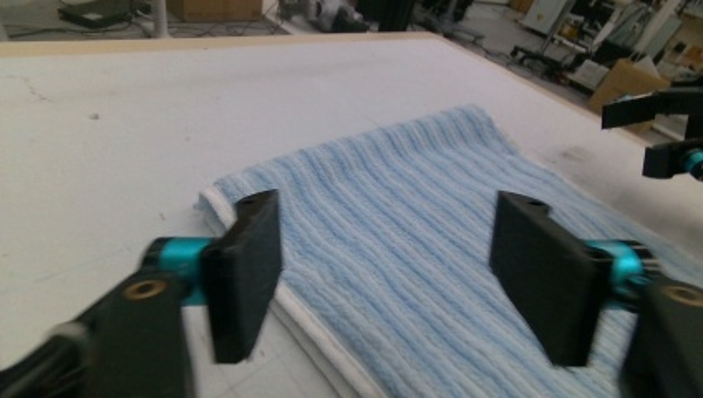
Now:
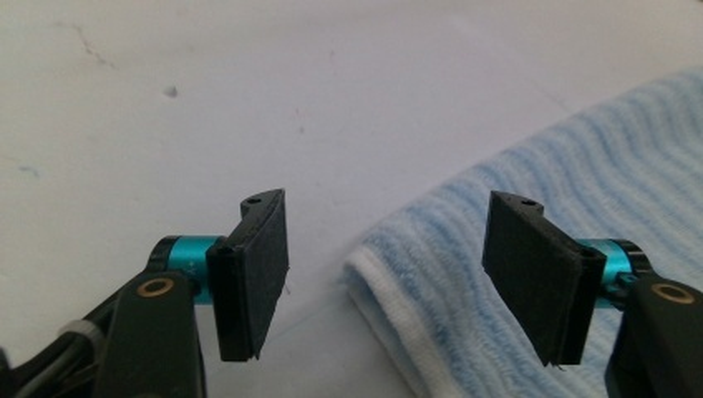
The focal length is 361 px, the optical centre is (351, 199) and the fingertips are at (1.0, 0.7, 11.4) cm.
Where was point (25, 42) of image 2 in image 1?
out of view
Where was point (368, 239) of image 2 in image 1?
[216, 182]
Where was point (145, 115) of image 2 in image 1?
[73, 129]
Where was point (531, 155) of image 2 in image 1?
[334, 144]
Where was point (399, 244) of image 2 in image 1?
[232, 183]
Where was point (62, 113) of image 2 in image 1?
[9, 127]
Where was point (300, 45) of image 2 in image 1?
[195, 92]
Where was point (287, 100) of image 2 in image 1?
[180, 122]
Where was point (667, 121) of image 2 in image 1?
[441, 133]
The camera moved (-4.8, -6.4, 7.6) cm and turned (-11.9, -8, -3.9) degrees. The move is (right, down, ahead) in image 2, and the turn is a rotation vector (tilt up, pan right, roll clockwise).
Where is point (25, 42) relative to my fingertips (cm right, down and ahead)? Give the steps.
Same point in image 1: out of view, so can't triangulate
Depth by eye ≈ 15.8 cm
Right of the camera = (x − centre x) × depth / focal length = (25 − 351) × 15.8 / 361 = -14.3 cm
Down from the camera = (y − centre y) × depth / focal length = (42 − 199) × 15.8 / 361 = -6.9 cm
From the fingertips = (right, down, depth) − fingertips = (-14.3, -6.9, 15.8) − (1.0, 0.7, 11.4) = (-15.3, -7.6, 4.4) cm
Would closing now pinch that exact spot? no
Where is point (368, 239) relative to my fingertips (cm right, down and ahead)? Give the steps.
Same point in image 1: (216, 182)
Lens distortion: small
With the camera's turn undone = (216, 182) rotated by (11.9, 8, 3.9) degrees = (272, 100)
Parallax in y = 100 − 239 = -139 px
Pixels from centre = 100 − 199 = -99 px
Depth = (focal length × move down − pixels from centre × move ahead) / parallax = (361 × (-6.4) − (-99) × 7.6) / (-139) = (-2310.4 − (-752.4)) / (-139) = -1558 / (-139) = 11.2 cm
Right of the camera = (x − centre x) × depth / focal length = (368 − 351) × 11.2 / 361 = 0.5 cm
Down from the camera = (y − centre y) × depth / focal length = (239 − 199) × 11.2 / 361 = 1.2 cm
From the fingertips = (right, down, depth) − fingertips = (0.5, 1.2, 11.2) − (1.0, 0.7, 11.4) = (-0.5, 0.5, -0.2) cm
Would closing now pinch that exact spot? yes
